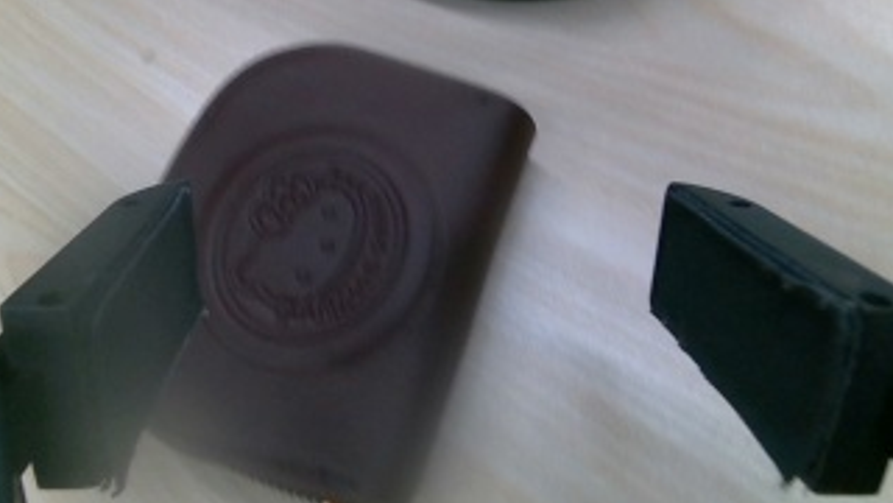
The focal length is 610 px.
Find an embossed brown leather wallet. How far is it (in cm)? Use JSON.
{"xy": [353, 155], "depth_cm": 15.0}
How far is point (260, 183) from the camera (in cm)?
15.3
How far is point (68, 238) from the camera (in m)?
0.191
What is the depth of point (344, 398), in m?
0.125
